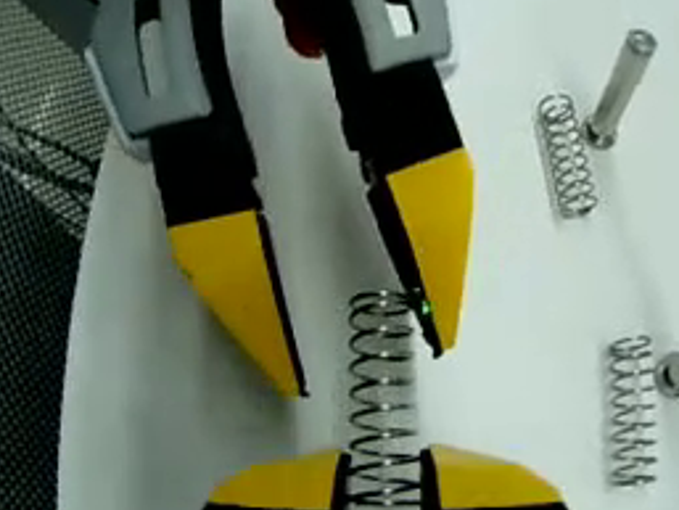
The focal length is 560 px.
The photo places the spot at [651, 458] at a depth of 15 cm.
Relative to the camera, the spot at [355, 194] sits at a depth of 21 cm.
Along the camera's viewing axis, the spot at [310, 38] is 16 cm out.
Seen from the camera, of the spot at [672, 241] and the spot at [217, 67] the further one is the spot at [672, 241].
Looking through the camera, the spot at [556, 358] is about 18 cm away.
